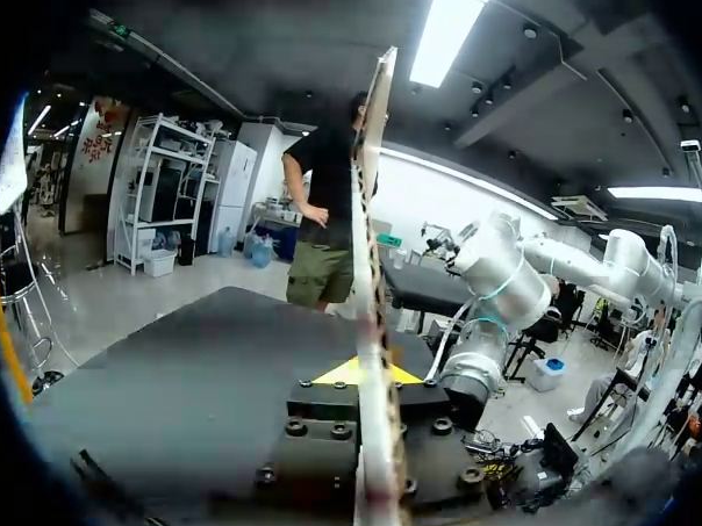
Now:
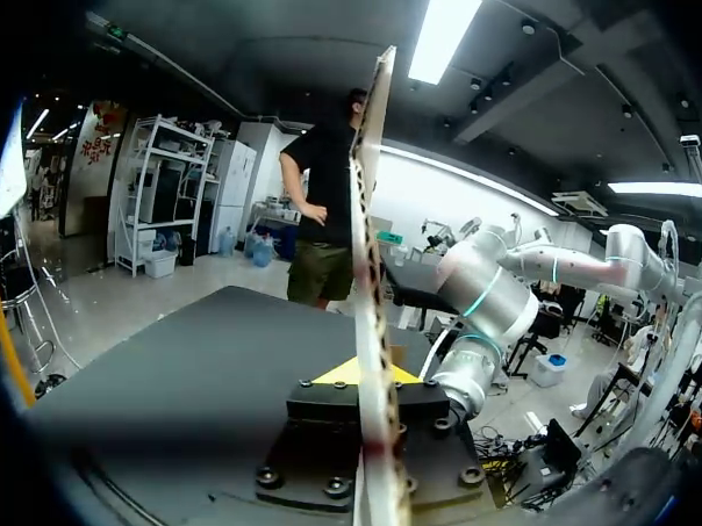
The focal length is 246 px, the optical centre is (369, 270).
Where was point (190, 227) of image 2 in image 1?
[189, 226]
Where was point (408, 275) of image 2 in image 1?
[407, 278]
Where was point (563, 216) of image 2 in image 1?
[562, 220]
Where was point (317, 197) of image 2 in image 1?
[319, 199]
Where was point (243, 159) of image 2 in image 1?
[244, 160]
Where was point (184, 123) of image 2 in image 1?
[185, 123]
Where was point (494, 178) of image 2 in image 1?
[494, 181]
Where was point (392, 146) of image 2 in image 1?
[392, 149]
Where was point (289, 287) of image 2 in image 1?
[289, 289]
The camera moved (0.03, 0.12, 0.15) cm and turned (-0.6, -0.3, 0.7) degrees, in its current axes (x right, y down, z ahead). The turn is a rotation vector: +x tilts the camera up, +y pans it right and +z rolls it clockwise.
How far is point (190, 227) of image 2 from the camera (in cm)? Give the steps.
Match in image 1: (189, 226)
Lens distortion: too large to triangulate
Depth ≈ 284.5 cm
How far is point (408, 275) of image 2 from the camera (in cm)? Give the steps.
Match in image 1: (407, 278)
Lens distortion: small
With the camera's turn undone = (407, 278) rotated by (0.6, 0.3, -0.7) degrees = (408, 275)
Disparity in x = 408 − 408 = 0 px, too small to triangulate
Depth ≈ 167.1 cm
